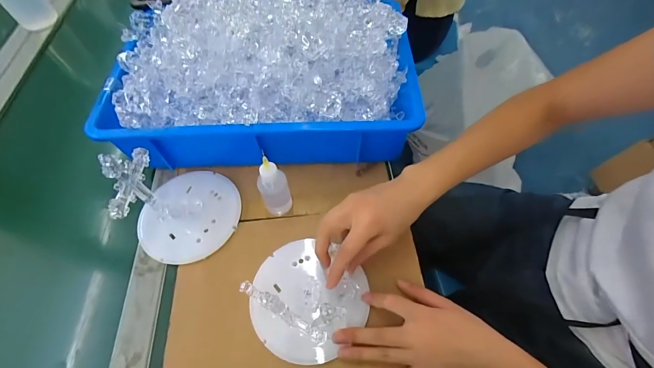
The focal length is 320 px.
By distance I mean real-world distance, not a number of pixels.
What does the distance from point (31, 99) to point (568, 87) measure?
1005 mm

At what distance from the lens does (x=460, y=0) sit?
873 millimetres

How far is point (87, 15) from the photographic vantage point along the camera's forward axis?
3.882 ft

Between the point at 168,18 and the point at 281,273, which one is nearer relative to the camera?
the point at 281,273

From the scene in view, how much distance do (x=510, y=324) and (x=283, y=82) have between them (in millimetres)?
451

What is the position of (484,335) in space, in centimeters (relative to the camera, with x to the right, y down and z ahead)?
(15.3, 14.6, 30.6)

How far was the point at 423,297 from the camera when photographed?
0.336m

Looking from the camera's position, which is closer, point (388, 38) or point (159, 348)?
point (159, 348)

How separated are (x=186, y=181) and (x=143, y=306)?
16.3 centimetres

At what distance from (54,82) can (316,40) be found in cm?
72.5

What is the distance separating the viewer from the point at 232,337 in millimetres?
373

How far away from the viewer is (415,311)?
312 millimetres

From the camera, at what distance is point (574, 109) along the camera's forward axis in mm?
342

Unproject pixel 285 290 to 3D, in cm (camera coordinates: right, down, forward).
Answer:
(-4.7, 11.9, 35.5)

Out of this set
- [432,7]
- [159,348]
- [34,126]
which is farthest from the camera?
[432,7]

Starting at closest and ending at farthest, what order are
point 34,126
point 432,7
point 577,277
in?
point 577,277 < point 34,126 < point 432,7

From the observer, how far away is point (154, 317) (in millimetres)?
359

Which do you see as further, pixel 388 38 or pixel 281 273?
pixel 388 38

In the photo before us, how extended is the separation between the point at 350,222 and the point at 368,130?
0.387 feet

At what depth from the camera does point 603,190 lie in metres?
1.106

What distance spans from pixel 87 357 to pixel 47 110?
22.63 inches

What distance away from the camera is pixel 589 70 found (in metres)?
0.328

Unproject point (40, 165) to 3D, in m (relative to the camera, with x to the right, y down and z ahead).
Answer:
(-0.677, -0.044, 0.748)
